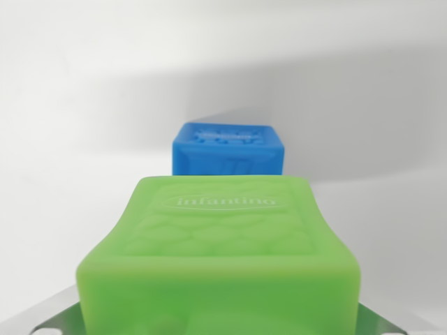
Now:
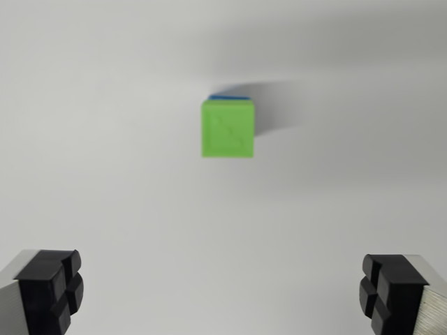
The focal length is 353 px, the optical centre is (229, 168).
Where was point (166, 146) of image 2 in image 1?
[102, 224]
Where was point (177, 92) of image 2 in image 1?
[119, 116]
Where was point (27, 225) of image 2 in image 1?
out of view
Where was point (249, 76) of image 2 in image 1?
[272, 82]
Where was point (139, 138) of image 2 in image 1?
[46, 209]
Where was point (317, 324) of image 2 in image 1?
out of view
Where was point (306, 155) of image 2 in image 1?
[385, 239]
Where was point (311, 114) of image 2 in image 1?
[400, 160]
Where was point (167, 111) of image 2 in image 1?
[101, 155]
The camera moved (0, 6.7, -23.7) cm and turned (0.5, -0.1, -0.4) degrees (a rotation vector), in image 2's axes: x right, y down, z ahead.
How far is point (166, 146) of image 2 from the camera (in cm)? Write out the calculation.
In image 1: (102, 224)
Lens distortion: small
Without the rotation = (102, 224) rotated by (-0.5, 0.1, 0.4) degrees = (102, 226)
Disparity in y = 226 - 146 = 80 px
Pixels from centre = 226 - 168 = 58 px
Depth = (focal length * move down - pixels from centre * move ahead) / disparity = (353 * 6.7 - 58 * (-23.7)) / 80 = (2365.1 - (-1374.6)) / 80 = 3739.7 / 80 = 46.7 cm
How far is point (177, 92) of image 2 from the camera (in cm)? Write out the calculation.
In image 1: (119, 116)
Lens distortion: small
Without the rotation = (119, 116) rotated by (-0.5, 0.1, 0.4) degrees = (120, 118)
Disparity in x = 120 - 177 = -57 px
Pixels from centre = 120 - 229 = -109 px
Depth = (focal length * move right - pixels from centre * move ahead) / disparity = (353 * 0 - (-109) * (-23.7)) / (-57) = (0 - 2583.3) / (-57) = -2583.3 / (-57) = 45.3 cm
